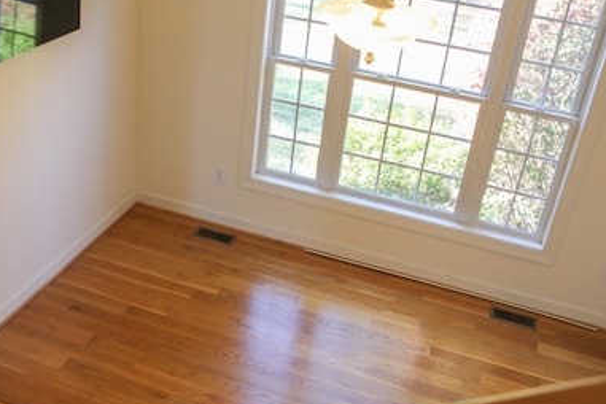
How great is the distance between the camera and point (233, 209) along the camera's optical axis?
4.89 metres

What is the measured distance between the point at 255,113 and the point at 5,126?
1.63m

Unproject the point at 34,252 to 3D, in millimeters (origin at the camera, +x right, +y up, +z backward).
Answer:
(-1586, -296, -3974)

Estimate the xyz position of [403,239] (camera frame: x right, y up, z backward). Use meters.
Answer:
(0.65, -0.24, -4.59)

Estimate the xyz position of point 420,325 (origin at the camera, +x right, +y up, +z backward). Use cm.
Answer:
(70, -74, -424)

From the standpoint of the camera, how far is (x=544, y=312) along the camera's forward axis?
4462 millimetres

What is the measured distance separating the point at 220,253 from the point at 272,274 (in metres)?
0.40

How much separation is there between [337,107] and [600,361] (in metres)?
2.14

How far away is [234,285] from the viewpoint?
4352 millimetres

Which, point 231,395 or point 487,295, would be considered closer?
point 231,395

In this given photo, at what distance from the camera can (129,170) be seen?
16.1 ft

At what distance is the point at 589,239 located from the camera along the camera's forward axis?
4.19 metres

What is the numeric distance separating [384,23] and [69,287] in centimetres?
282

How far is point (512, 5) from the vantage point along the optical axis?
385cm

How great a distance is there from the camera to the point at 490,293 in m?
4.54

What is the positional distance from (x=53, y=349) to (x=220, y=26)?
2.17 m

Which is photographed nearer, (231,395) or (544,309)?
(231,395)

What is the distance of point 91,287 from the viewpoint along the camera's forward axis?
13.6 feet

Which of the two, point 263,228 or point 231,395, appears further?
point 263,228

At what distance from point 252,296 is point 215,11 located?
1.79 m

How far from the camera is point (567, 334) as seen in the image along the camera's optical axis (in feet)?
14.2
